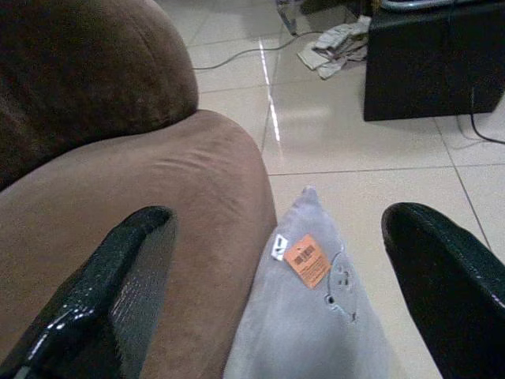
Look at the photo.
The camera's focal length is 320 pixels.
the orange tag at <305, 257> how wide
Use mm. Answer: Best guess: 47 mm.
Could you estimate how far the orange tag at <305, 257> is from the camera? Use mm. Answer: 363 mm from the camera.
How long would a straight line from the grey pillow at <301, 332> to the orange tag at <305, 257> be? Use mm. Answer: Roughly 78 mm.
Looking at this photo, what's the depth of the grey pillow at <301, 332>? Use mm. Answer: Estimated at 328 mm.
